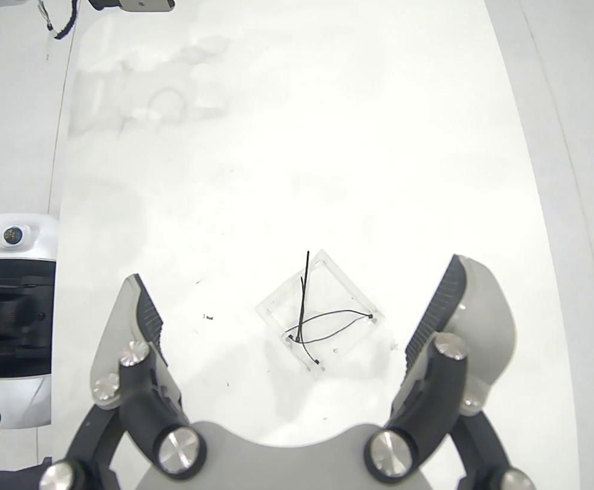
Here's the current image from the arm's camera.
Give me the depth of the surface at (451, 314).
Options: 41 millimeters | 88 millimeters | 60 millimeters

88 millimeters

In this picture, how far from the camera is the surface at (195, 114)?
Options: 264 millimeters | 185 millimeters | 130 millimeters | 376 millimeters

376 millimeters

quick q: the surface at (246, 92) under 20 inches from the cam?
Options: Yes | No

Yes

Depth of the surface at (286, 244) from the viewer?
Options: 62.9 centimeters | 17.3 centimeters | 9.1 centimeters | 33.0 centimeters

33.0 centimeters

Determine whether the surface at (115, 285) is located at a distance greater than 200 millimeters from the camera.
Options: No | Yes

Yes

